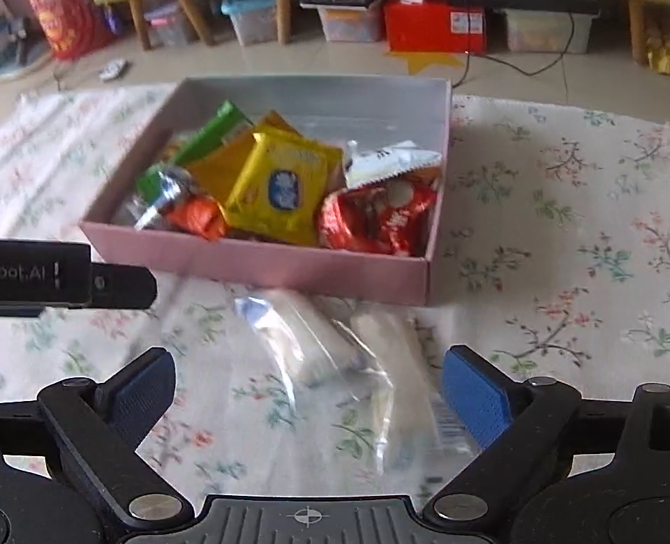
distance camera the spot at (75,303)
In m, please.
Roughly 0.158 metres.
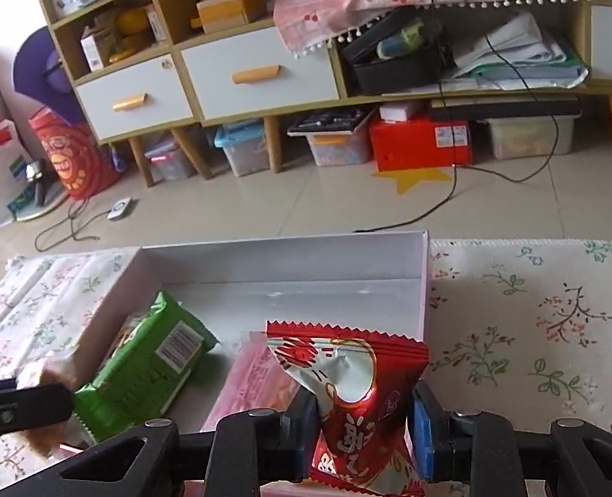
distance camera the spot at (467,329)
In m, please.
Roughly 0.297 metres.
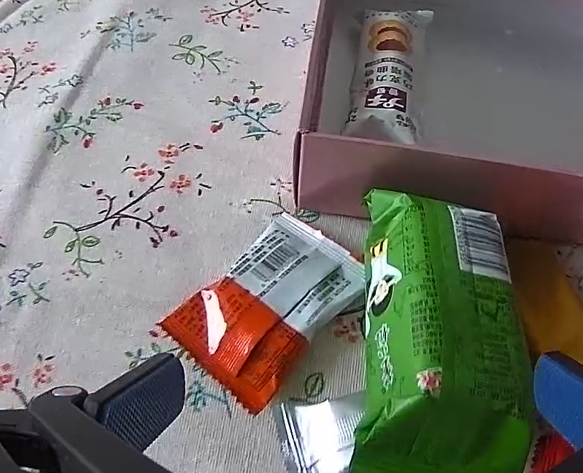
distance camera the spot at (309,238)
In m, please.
Roughly 0.218 metres.
